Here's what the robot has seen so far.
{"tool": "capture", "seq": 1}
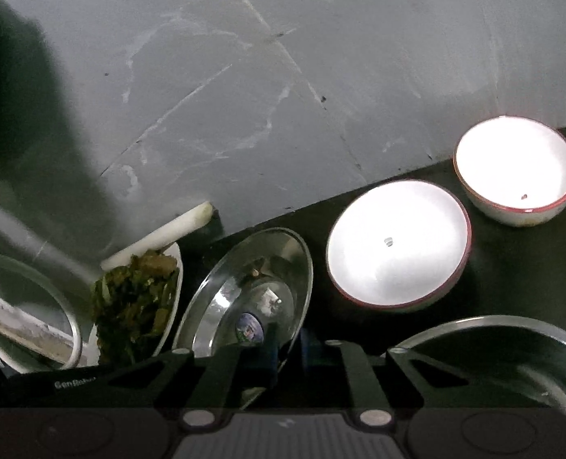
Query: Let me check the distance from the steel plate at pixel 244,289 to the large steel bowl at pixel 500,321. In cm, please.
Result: Roughly 17.5 centimeters.
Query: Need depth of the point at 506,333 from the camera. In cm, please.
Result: Roughly 9.5 centimeters.
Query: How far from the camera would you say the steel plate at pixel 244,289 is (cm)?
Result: Roughly 22.4 centimeters.
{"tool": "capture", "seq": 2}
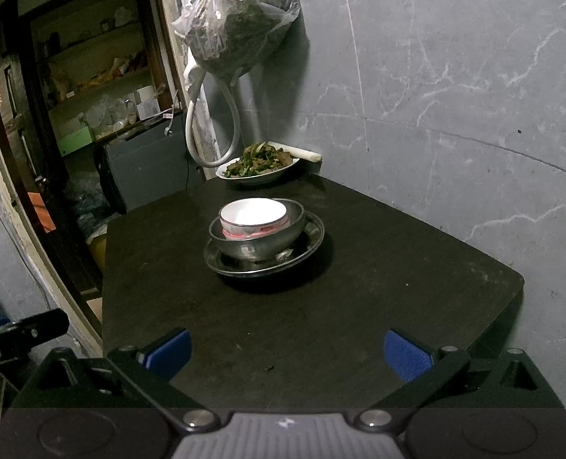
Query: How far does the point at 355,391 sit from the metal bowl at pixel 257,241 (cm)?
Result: Roughly 19.8 centimeters.
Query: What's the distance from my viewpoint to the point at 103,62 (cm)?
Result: Roughly 164.2 centimeters.
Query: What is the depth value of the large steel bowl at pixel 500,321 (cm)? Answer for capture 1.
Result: Roughly 9.9 centimeters.
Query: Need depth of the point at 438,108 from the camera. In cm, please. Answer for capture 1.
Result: Roughly 18.4 centimeters.
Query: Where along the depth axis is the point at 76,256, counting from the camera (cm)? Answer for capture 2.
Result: Roughly 154.0 centimeters.
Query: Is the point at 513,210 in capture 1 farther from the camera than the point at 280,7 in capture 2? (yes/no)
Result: No.
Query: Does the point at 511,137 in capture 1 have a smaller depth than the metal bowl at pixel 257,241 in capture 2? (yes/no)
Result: Yes.
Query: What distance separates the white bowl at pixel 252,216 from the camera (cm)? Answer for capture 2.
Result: Roughly 38.4 centimeters.
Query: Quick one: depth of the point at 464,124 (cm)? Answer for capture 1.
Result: Roughly 18.8 centimeters.
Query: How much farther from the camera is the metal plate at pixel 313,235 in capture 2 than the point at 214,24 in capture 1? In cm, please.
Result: 24.6 centimeters.
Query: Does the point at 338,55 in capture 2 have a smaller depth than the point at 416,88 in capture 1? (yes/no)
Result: No.
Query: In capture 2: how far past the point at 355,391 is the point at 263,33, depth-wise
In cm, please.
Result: Roughly 27.4 centimeters.
